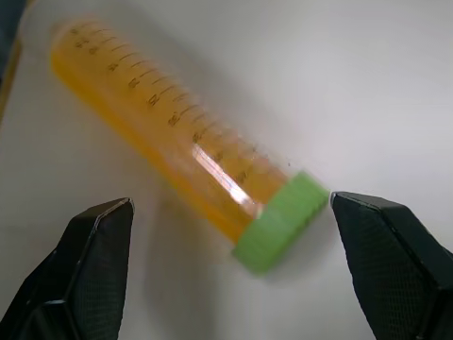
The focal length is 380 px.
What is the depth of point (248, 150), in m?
0.111
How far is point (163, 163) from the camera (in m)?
0.114
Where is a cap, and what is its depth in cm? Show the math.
Pixel: (279, 223)
Endpoints: (244, 265), (315, 182)
Span in the image = √((315 - 244)² + (265 - 182)²) = 109 px
Real span ≈ 3.1 cm
Depth = focal length · real span / span in the image = 380 · 3.1 / 109 = 10.8 cm
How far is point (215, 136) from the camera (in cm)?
11.1
